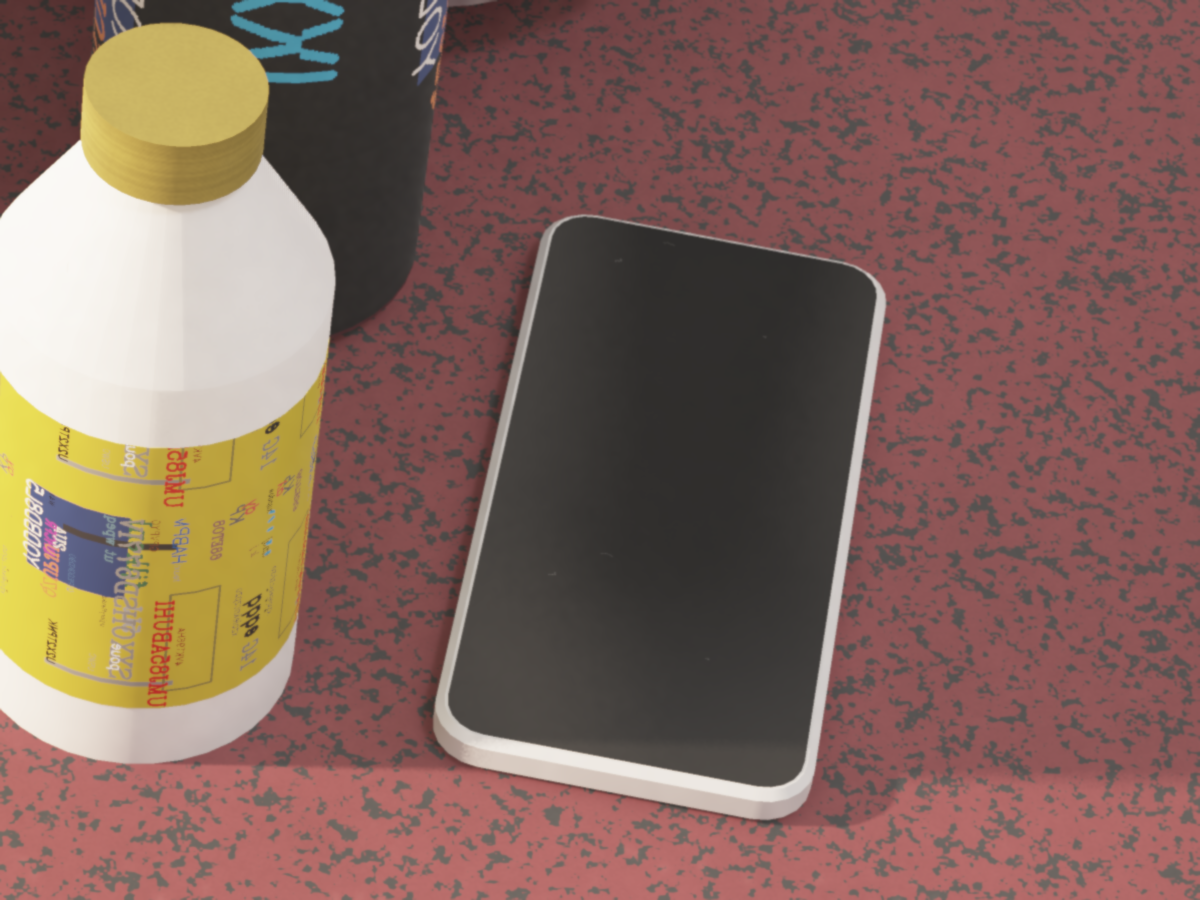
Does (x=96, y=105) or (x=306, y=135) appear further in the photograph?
(x=306, y=135)

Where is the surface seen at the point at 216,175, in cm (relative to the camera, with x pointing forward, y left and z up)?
(80.2, 6.2, 4.5)

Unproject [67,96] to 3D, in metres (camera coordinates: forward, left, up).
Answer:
(1.003, 0.108, 0.072)

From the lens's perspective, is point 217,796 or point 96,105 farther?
point 217,796

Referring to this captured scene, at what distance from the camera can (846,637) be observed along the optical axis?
0.92m

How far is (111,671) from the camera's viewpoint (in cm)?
86.5

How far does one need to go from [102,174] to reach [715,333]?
0.628 feet

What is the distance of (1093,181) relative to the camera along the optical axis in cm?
102.2

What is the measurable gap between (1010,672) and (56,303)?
0.684 feet

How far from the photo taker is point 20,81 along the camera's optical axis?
1.00 meters

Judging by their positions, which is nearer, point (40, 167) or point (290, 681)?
point (290, 681)

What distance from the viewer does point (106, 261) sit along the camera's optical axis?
811 mm

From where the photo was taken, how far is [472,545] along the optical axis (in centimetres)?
92.0

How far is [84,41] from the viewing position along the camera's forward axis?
101.5 centimetres

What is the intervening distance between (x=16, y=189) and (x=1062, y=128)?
0.22 metres

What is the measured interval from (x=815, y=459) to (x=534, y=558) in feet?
0.20

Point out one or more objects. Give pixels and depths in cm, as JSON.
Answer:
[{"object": "phone", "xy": [666, 520], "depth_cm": 92.8}]

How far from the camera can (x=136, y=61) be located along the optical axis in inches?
31.82
